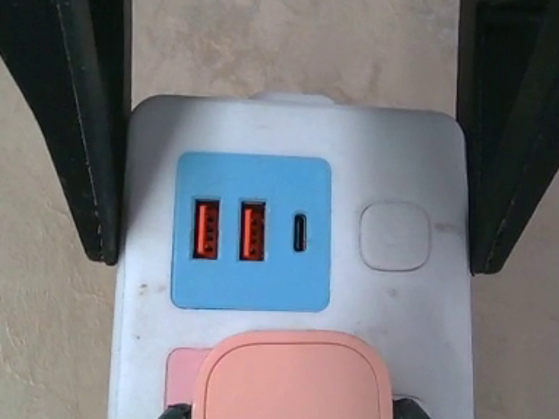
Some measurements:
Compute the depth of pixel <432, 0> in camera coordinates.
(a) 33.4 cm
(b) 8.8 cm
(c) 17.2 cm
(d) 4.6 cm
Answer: a
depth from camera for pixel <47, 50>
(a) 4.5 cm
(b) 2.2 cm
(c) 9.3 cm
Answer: c
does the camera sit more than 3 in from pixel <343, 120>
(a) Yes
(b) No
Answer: a
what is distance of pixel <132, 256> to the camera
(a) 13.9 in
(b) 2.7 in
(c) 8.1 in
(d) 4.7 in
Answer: d
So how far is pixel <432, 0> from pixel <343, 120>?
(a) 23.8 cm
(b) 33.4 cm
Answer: a
